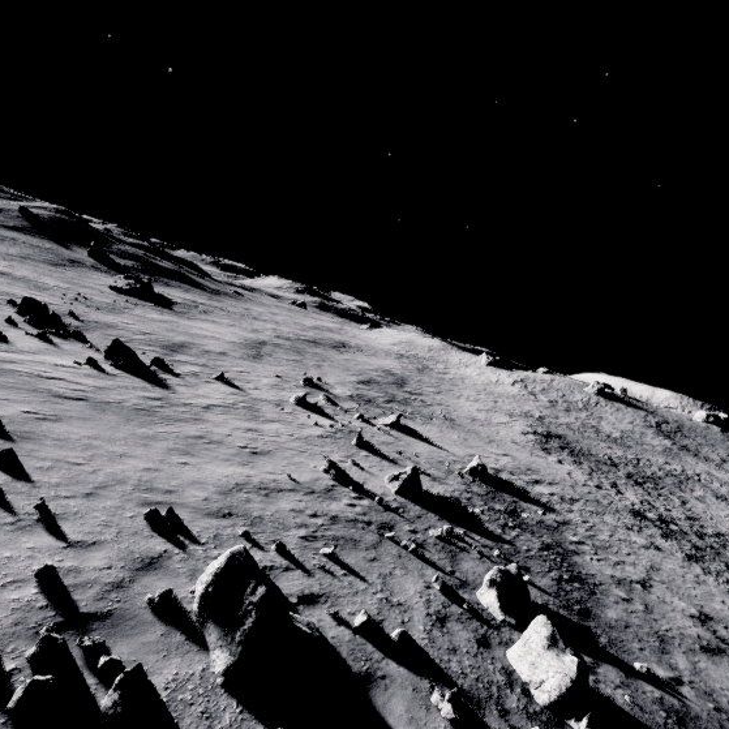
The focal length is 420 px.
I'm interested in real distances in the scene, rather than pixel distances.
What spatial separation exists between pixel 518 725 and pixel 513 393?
218ft

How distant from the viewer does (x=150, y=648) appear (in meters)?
5.79

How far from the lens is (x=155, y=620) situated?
6296 mm

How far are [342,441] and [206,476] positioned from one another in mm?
10398

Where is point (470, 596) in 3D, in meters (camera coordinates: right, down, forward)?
(2.84, 6.22, 11.21)

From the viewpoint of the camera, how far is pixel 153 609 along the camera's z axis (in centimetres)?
647

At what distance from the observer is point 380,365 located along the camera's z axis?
64.4m

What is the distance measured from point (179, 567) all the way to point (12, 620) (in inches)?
102

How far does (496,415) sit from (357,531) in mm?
40727

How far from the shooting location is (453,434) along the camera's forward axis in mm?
33221

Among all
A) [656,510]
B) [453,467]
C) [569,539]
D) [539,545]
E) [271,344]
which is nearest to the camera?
[539,545]

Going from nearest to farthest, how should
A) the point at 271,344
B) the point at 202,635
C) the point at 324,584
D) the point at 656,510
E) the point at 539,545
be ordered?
the point at 202,635, the point at 324,584, the point at 539,545, the point at 656,510, the point at 271,344

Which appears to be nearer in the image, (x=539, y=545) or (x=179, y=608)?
(x=179, y=608)

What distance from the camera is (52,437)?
36.7 feet

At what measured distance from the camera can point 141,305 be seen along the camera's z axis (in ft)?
173

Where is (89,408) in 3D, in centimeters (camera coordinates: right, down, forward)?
(-941, 154, 1449)

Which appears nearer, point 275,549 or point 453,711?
point 453,711

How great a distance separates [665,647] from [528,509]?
8919 mm

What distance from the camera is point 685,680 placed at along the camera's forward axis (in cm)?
1098

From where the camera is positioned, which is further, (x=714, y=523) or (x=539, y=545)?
(x=714, y=523)

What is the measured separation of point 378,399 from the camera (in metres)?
38.1

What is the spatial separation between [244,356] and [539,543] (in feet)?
97.3

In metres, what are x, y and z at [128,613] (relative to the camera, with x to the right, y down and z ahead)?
(-3.43, 3.64, 6.21)
